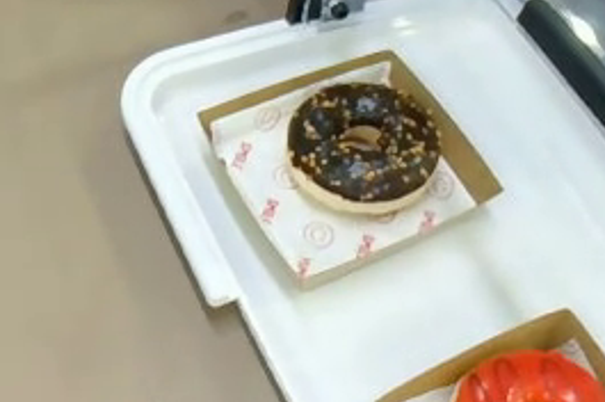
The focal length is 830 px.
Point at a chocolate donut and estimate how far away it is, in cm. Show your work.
Location: (359, 140)
Opposite edges: (288, 148), (439, 148)
Apparent span = 439 - 288 = 151 px
Actual span: about 9.0 cm
Depth = focal length * actual span / apparent span = 830 * 9.0 / 151 = 49.5 cm
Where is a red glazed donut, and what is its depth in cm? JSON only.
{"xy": [517, 391], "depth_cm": 41.1}
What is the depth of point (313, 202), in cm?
48.6
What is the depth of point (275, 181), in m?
0.491
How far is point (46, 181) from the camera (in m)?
0.474
